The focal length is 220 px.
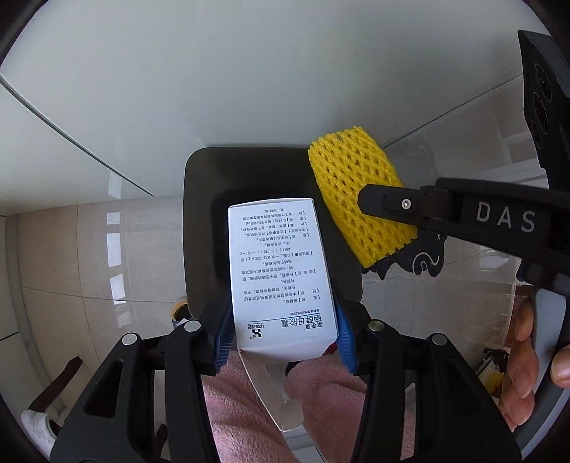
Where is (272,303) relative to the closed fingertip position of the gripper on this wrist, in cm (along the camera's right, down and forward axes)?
(-0.5, -0.4, -4.2)

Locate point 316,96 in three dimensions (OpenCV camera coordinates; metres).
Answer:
(0.025, -0.107, 0.152)

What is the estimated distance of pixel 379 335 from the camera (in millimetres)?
68

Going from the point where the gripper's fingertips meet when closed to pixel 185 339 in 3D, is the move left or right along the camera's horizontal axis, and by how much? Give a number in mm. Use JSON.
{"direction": "left", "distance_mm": 35}

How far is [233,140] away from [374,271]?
61.5 cm

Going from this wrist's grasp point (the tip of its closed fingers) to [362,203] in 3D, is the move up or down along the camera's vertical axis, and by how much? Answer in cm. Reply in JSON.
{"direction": "up", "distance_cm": 4.9}

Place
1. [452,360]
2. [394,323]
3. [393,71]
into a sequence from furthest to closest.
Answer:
[394,323] → [393,71] → [452,360]

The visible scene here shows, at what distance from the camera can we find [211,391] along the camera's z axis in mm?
312

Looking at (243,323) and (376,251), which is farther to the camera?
(376,251)

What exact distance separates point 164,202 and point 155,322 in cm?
33.7

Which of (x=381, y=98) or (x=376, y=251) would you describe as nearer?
(x=376, y=251)

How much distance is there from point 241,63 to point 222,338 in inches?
5.99

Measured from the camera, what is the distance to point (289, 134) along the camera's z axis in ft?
0.720

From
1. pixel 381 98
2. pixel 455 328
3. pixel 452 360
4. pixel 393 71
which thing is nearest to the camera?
pixel 452 360

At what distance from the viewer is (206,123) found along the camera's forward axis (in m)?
0.182

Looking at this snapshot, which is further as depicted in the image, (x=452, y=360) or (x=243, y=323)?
(x=243, y=323)

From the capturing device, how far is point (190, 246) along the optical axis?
210 mm

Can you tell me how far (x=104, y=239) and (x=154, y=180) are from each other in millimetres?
331

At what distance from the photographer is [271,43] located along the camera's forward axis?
93 mm

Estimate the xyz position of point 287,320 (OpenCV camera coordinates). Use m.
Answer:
(0.001, 0.037, 0.086)

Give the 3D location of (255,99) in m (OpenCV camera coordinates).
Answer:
(-0.023, -0.105, 0.153)

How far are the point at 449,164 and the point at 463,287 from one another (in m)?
0.919

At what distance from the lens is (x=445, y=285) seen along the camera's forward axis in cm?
77.2

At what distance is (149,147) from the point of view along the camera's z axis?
0.688ft

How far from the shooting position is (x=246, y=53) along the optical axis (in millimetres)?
100

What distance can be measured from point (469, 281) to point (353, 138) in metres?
1.217

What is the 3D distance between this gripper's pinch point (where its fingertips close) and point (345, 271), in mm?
130
